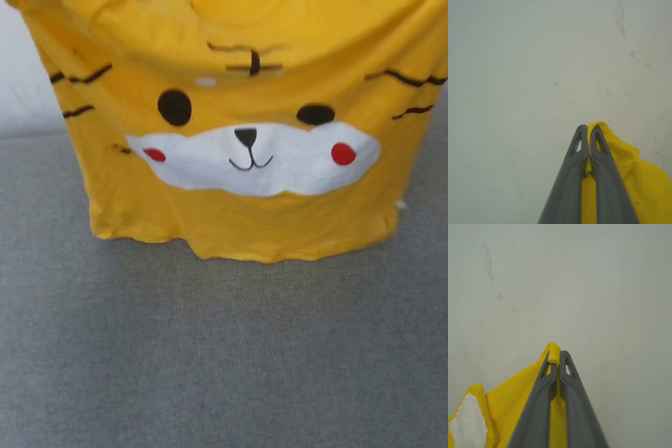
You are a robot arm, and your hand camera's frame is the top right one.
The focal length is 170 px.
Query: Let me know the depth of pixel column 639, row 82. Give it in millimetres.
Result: 372
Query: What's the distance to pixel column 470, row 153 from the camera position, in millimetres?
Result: 440
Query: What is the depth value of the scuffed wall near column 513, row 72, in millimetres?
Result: 362
